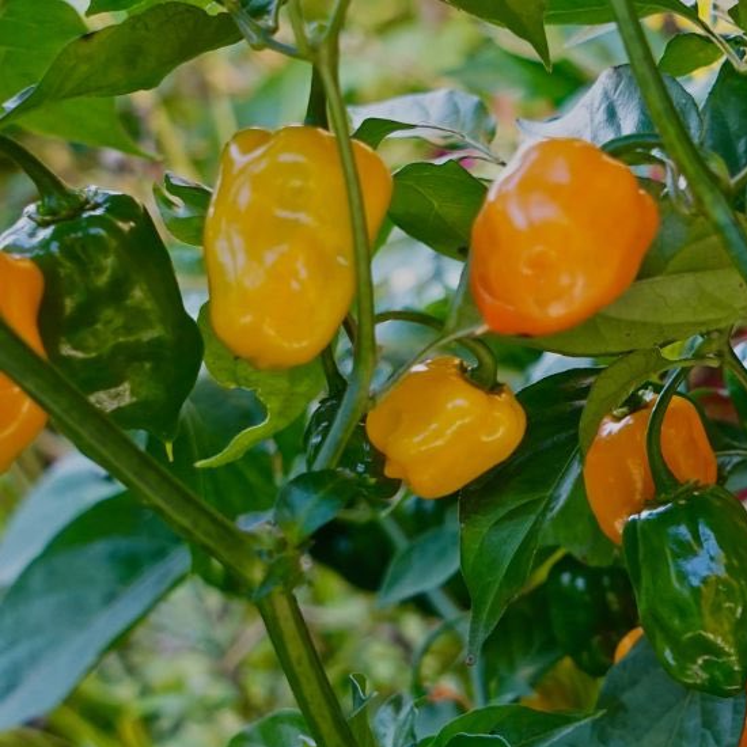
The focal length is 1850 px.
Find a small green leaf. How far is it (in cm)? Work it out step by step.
Pixel: (264, 386)
Endpoints: (198, 313), (288, 424)
Size in the image = sqrt((288 - 198)**2 + (424 - 313)**2) = 143 px
True size ~ 3.2 cm
Distance from the camera = focal length * true size / size in the image = 1850 * 3.2 / 143 = 41.4 cm
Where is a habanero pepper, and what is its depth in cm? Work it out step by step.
Pixel: (285, 241)
Endpoints: (261, 366), (307, 126)
Size in the image = sqrt((307 - 261)**2 + (366 - 126)**2) = 244 px
True size ~ 4.6 cm
Distance from the camera = focal length * true size / size in the image = 1850 * 4.6 / 244 = 34.9 cm
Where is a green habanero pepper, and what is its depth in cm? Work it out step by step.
Pixel: (701, 587)
Endpoints: (679, 492), (723, 696)
Size in the image = sqrt((723 - 679)**2 + (696 - 492)**2) = 209 px
True size ~ 4.4 cm
Distance from the camera = focal length * true size / size in the image = 1850 * 4.4 / 209 = 38.9 cm
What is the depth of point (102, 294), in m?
0.378
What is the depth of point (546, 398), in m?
0.415
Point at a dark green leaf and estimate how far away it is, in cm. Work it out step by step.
Pixel: (523, 499)
Endpoints: (469, 651), (575, 371)
Size in the image = sqrt((575 - 469)**2 + (651 - 371)**2) = 299 px
True size ~ 6.5 cm
Distance from the camera = focal length * true size / size in the image = 1850 * 6.5 / 299 = 40.2 cm
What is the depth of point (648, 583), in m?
0.392
